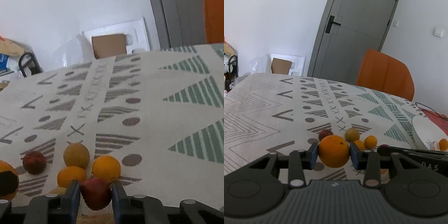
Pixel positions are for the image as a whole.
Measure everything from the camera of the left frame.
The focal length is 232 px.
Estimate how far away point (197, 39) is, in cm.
141.8
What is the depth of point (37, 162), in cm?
23.2
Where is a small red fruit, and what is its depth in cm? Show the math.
Position in the image: (96, 192)
Opposite edges: (91, 177), (102, 209)
Size in the image = √((102 − 91)² + (209 − 177)²) = 34 px
Actual size ≈ 1.9 cm
Depth = focal length × actual size ÷ size in the image = 232 × 1.9 ÷ 34 = 13.0 cm
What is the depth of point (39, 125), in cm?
30.5
